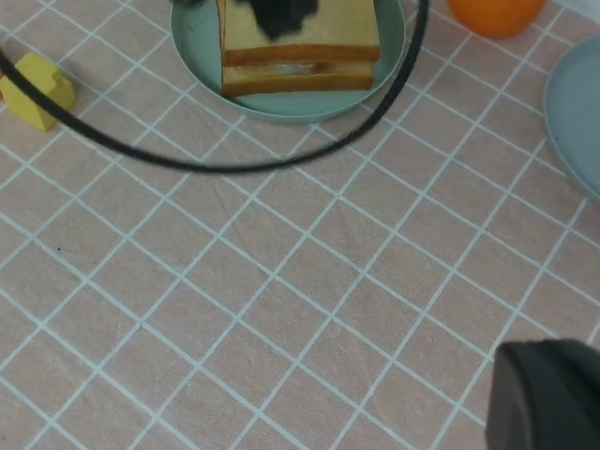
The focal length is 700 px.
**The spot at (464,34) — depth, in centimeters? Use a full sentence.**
Relative to the camera, the spot at (464,34) sits at a depth of 59.6 centimeters.

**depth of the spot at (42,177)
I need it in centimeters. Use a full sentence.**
The spot at (42,177) is at a depth of 49.8 centimeters.

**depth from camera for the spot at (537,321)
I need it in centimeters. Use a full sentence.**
The spot at (537,321) sits 48.0 centimeters from the camera.

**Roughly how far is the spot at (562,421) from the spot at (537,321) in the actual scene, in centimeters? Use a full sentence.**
In the real scene, the spot at (562,421) and the spot at (537,321) are separated by 41.2 centimeters, point to point.

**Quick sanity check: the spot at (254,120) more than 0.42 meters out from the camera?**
yep

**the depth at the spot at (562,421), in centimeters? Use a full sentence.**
From the lens, the spot at (562,421) is about 9.0 centimeters away.

